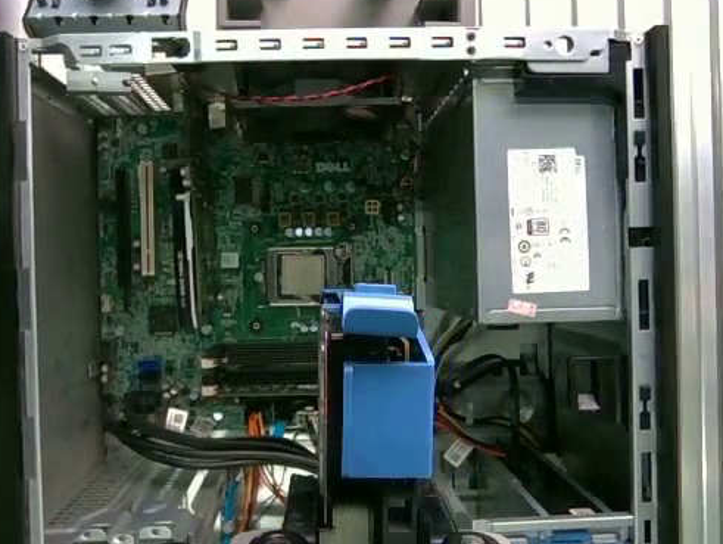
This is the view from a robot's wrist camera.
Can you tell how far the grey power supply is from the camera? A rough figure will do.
13 inches.
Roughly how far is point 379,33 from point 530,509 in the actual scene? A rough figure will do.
11 inches.
